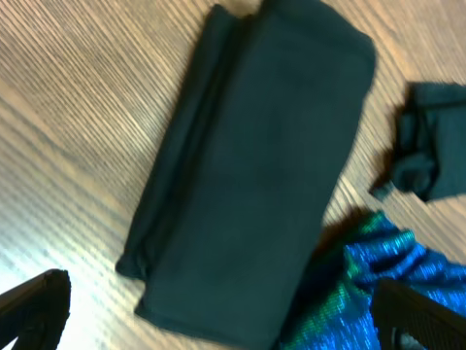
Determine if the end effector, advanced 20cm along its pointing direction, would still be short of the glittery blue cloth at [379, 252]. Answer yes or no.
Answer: no
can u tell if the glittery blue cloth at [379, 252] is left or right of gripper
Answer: right
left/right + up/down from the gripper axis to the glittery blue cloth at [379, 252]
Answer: right 12.4cm, down 8.9cm
